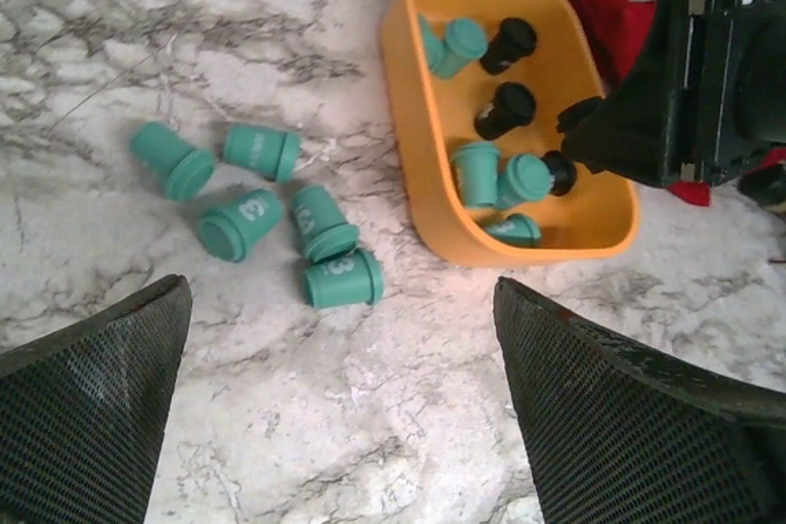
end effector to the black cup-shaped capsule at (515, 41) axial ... 11.9 in
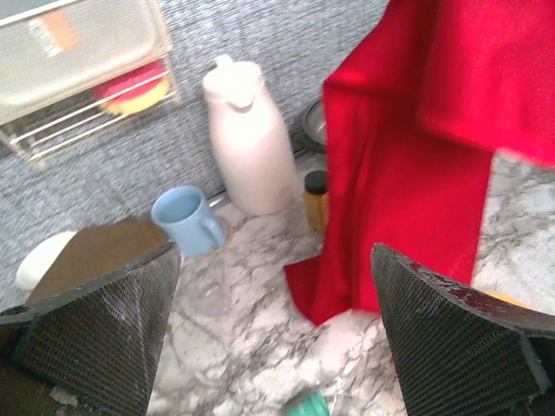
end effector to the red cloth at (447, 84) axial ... 2.8 in
